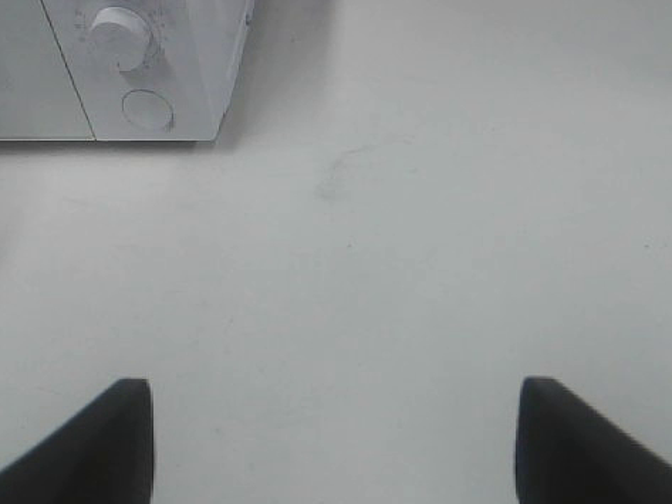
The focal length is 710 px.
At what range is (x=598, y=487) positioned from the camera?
92 millimetres

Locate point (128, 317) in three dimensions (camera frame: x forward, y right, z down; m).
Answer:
(0.445, -0.130, 0.041)

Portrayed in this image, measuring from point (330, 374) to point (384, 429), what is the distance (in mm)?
46

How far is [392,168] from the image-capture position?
1.721 feet

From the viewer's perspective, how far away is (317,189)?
1.685 ft

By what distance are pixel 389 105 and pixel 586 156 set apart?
0.157 metres

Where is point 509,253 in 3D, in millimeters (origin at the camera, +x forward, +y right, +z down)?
(465, 113, 1)

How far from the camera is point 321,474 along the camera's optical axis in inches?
14.60

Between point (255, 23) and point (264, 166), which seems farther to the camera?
point (255, 23)

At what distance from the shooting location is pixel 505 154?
53.0 cm

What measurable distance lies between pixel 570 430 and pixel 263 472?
0.976 feet

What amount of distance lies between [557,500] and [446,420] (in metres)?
0.290

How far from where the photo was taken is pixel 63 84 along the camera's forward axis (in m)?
0.499

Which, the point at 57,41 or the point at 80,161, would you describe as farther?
the point at 80,161

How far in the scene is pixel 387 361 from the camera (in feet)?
1.358

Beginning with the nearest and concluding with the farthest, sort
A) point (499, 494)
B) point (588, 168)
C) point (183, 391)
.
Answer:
point (499, 494) → point (183, 391) → point (588, 168)

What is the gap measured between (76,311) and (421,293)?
8.58 inches

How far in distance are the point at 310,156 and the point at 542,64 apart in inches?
8.73

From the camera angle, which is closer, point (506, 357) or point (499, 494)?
point (499, 494)

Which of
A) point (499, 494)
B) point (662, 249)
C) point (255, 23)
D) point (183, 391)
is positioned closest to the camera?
point (499, 494)

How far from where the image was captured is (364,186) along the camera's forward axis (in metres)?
0.512

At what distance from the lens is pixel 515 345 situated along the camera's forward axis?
1.369 feet

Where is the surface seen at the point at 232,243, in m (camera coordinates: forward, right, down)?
(0.482, -0.071, -0.006)
